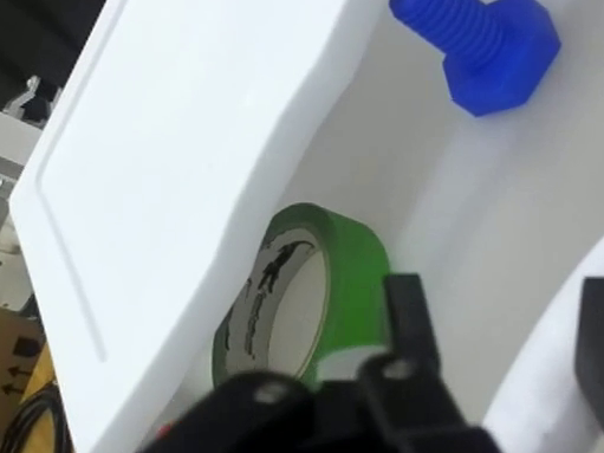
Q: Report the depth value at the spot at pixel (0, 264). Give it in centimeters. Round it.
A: around 89 cm
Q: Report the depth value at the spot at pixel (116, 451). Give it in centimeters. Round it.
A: around 34 cm
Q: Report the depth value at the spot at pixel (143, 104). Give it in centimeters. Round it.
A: around 46 cm
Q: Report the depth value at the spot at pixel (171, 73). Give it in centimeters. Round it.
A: around 44 cm
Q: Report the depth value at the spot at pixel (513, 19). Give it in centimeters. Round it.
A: around 34 cm
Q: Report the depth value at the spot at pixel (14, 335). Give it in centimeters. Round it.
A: around 159 cm
